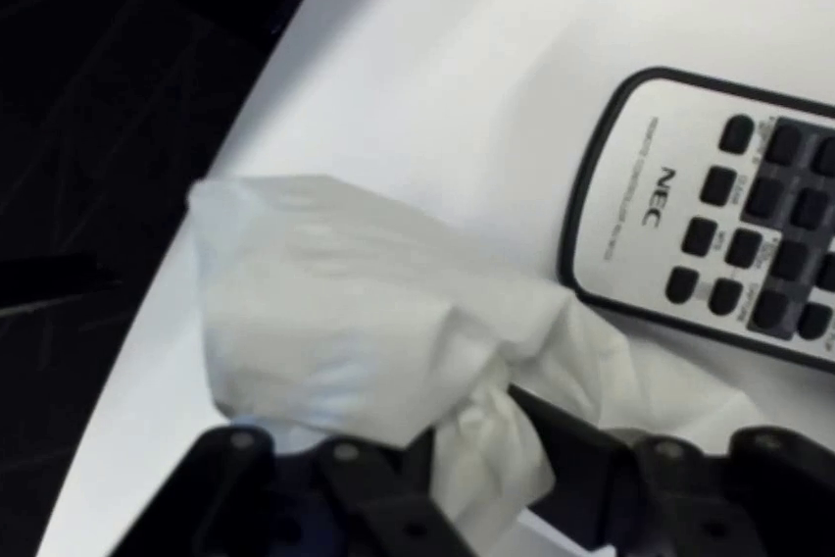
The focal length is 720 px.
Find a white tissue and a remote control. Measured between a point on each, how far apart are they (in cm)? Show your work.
White tissue: at (377, 329), depth ≈ 13.8 cm
Remote control: at (761, 228), depth ≈ 15.6 cm
Difference in the image plane ≈ 8.7 cm
Depth difference = 15.6 - 13.8 = 1.8 cm
Straight-line distance = √(difference in the image plane² + depth difference²) = √(8.7² + 1.8²) = 8.9 cm
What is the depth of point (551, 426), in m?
0.138
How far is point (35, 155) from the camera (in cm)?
98.7
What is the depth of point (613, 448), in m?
0.127
